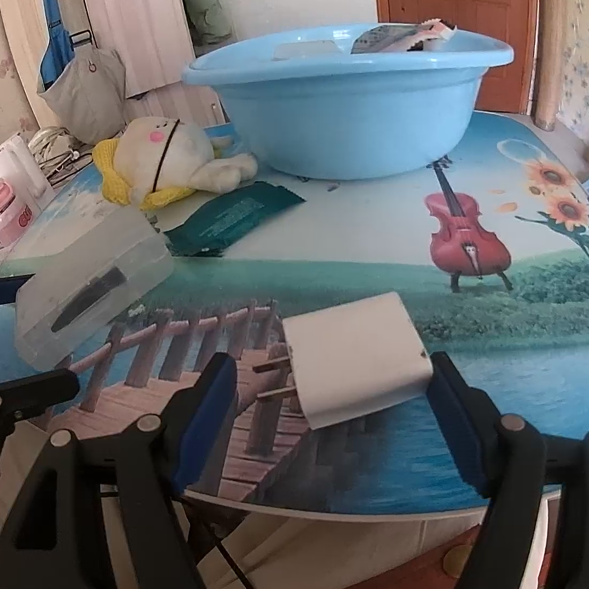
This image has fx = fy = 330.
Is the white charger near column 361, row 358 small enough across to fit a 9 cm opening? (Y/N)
Y.
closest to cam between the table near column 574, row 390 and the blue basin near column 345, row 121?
It's the table.
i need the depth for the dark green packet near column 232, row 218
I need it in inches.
Somewhere near 7.6 in.
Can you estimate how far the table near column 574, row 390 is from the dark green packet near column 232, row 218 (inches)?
Straight line: 8.0 in.
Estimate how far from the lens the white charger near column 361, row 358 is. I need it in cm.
It's roughly 10.4 cm from the lens.
